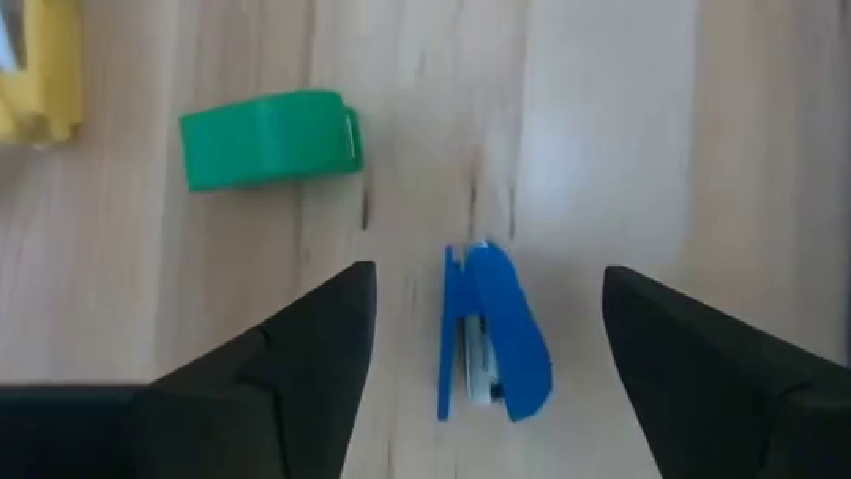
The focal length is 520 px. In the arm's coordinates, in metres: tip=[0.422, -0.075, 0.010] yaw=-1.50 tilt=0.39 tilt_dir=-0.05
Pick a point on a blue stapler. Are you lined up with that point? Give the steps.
Blue stapler: at (485, 310)
Spot straight below the gripper: (489, 279)
Gap right in the picture: about -0.001 m
Gap up in the picture: about -0.006 m
Picture right, in the arm's axes = (cos(yaw), sin(yaw)) = (cos(-1.50), sin(-1.50)) = (0.071, -0.997)
Picture up, in the arm's axes = (-sin(yaw), cos(yaw)) = (0.997, 0.071)
Move = gap right * picture right + gap up * picture up = -0.001 * (0.071, -0.997) + (-0.006) * (0.997, 0.071) = (-0.006, 0.001) m
Target = tip + move = (0.422, -0.075) + (-0.006, 0.001) = (0.416, -0.074) m
Length of the move = sqrt((-0.006)^2 + 0.001^2) = 0.006 m
Lined up (within 0.02 m)? 0.006 < 0.02, so yes
